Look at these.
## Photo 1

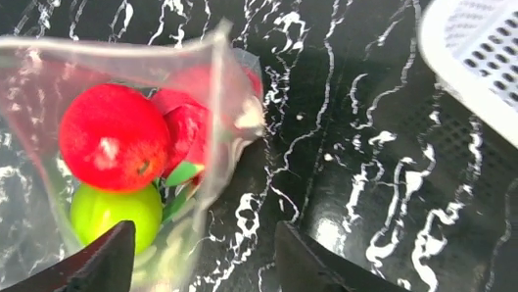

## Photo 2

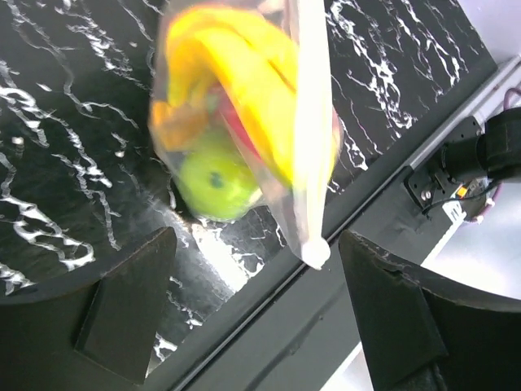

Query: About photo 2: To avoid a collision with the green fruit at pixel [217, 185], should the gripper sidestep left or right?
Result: right
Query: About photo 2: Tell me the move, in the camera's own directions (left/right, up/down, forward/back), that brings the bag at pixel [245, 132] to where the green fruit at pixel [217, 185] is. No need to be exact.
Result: left by 3 cm, down by 3 cm, forward by 7 cm
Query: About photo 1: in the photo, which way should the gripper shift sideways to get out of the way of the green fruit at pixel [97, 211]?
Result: right
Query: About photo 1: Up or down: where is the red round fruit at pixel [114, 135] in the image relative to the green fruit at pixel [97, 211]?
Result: up
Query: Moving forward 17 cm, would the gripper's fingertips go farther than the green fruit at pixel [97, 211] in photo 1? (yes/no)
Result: yes
